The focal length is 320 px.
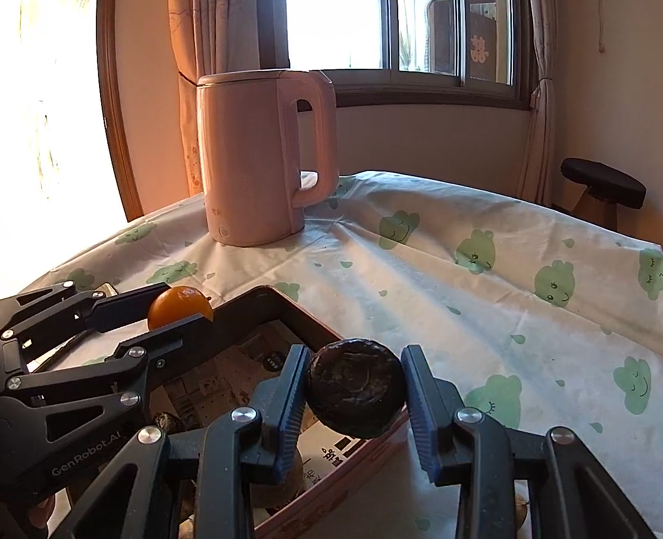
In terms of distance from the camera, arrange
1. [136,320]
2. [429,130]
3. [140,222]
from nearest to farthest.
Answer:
[136,320]
[140,222]
[429,130]

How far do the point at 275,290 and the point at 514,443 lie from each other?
20.0cm

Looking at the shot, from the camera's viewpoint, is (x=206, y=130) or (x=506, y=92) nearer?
(x=206, y=130)

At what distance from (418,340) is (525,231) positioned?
6.93 inches

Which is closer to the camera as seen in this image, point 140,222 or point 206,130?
point 206,130

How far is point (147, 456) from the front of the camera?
0.058 m

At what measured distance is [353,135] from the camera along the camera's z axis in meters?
1.218

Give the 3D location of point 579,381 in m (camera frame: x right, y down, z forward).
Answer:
(0.194, 0.089, 0.185)

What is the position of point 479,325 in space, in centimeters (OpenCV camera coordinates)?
(12.5, 4.8, 24.8)

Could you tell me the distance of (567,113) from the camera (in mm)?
1637

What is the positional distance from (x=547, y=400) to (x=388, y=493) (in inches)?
5.12

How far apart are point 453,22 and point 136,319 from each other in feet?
6.353

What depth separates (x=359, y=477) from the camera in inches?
5.57

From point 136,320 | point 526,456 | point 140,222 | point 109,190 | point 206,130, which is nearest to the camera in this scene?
point 526,456

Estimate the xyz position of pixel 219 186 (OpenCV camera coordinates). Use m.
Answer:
(-0.138, -0.101, 0.367)

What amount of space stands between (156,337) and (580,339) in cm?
31.7

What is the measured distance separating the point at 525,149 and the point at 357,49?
1.423m

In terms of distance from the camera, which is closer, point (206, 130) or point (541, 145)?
point (206, 130)

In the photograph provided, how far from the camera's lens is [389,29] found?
110.6 cm

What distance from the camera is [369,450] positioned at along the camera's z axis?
0.441 feet

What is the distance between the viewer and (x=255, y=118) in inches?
12.67

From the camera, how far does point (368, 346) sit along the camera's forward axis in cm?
10.9

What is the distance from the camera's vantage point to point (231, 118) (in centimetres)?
31.8
